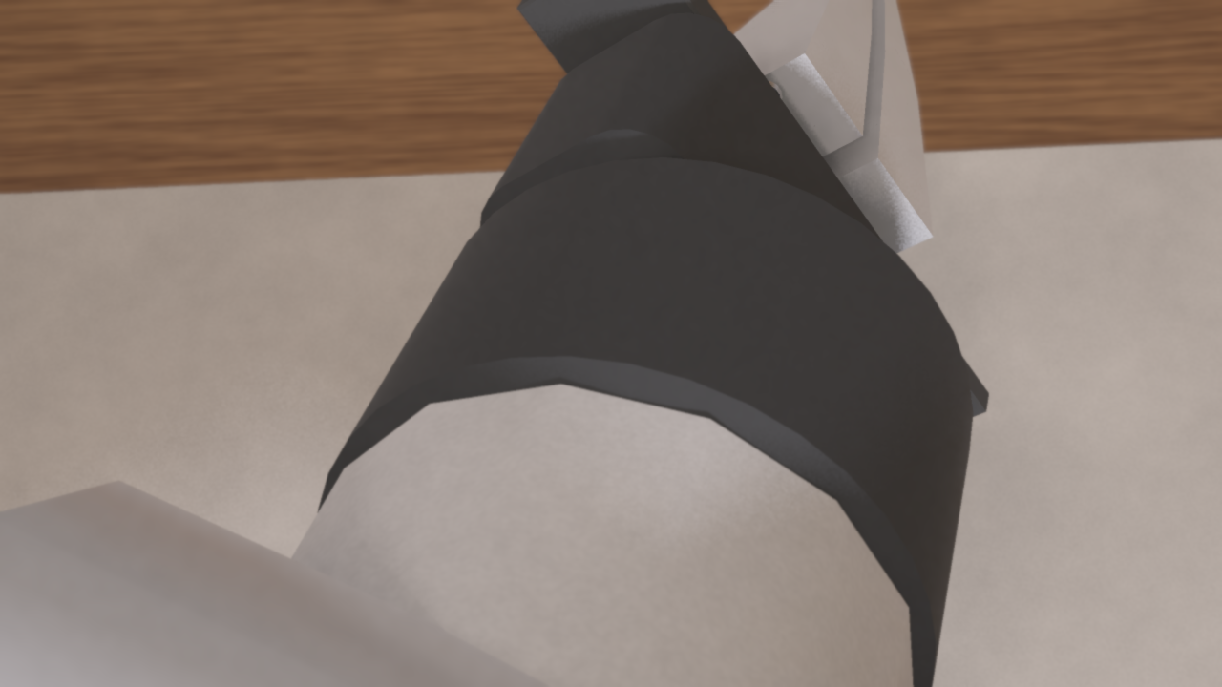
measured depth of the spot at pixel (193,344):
18.0 inches
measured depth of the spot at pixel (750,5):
65.7 inches
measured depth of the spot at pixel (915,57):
64.4 inches
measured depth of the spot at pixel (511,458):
6.9 inches
